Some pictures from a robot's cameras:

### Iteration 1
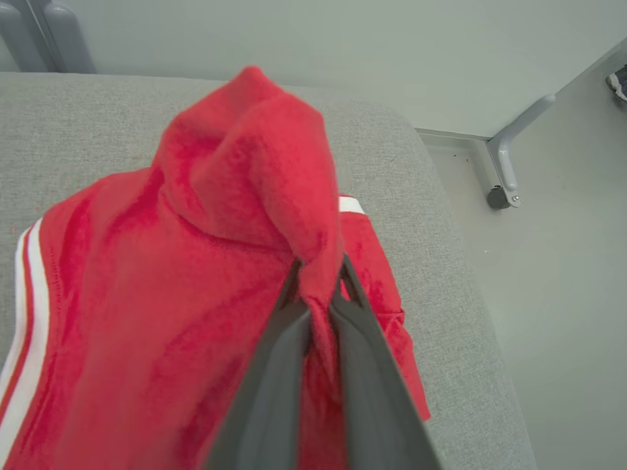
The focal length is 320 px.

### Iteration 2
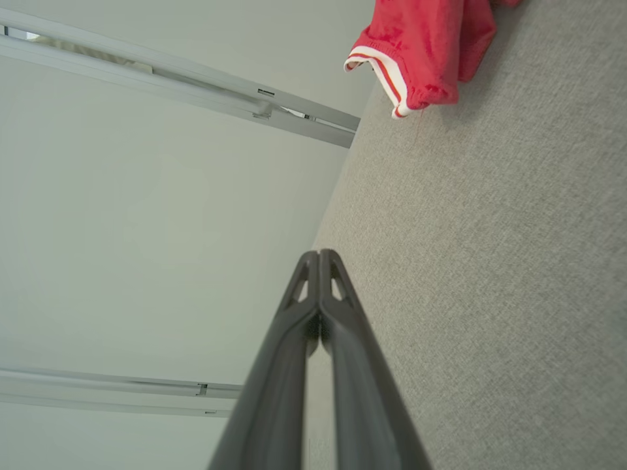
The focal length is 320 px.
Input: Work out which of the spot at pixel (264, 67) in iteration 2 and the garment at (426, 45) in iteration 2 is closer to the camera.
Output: That would be the garment at (426, 45) in iteration 2.
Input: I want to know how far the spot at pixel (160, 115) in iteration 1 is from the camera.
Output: About 26 cm from the camera.
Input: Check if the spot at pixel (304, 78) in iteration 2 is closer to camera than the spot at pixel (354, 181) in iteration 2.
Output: Nope
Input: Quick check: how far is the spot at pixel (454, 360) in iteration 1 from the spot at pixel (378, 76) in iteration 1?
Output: Estimated: 56 cm.
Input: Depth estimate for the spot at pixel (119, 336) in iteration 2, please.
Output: Roughly 98 cm from the viewpoint.
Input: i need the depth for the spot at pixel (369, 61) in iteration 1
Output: 60 cm, roughly.
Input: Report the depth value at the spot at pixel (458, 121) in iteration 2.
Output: Somewhere near 22 cm.
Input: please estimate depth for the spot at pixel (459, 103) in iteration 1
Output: About 75 cm from the camera.
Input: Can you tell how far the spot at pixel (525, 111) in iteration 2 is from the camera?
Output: I'd estimate 17 cm.
